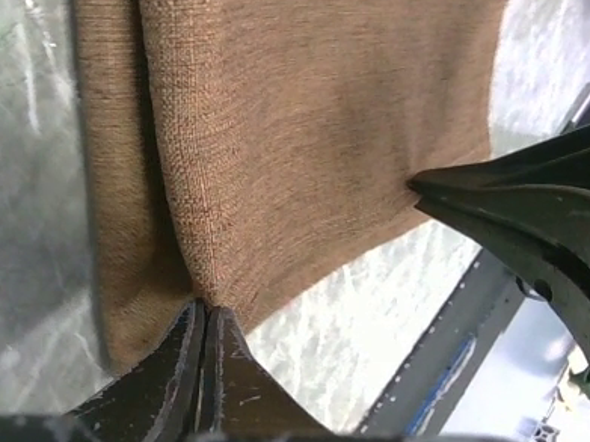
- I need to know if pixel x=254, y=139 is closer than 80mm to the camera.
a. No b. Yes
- a.
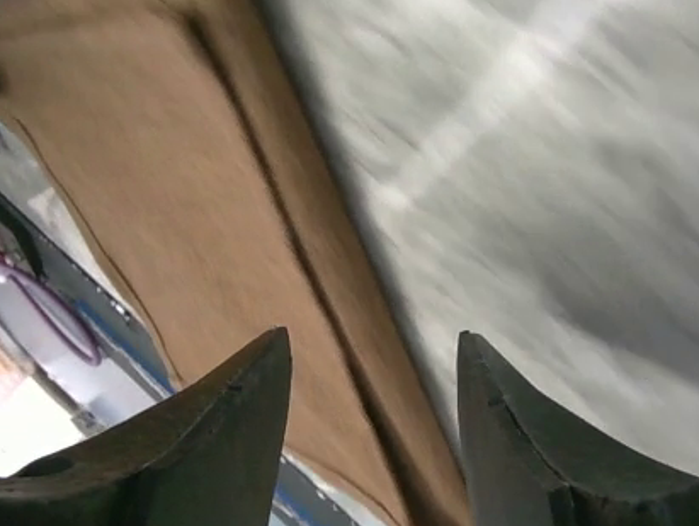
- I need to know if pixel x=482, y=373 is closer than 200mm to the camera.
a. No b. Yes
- b.
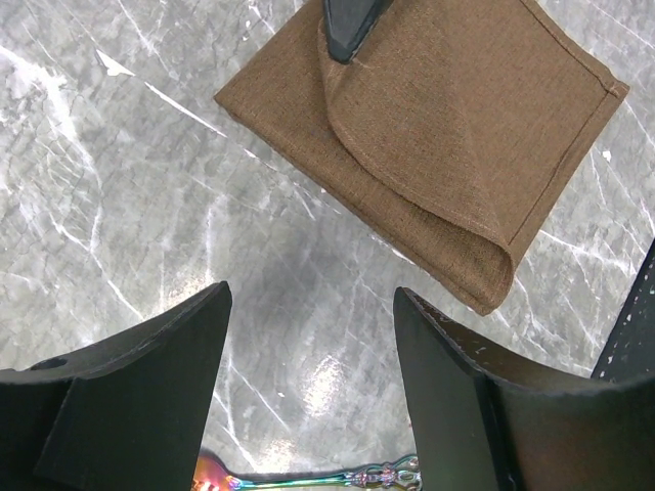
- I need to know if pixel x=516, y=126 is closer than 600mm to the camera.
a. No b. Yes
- b.
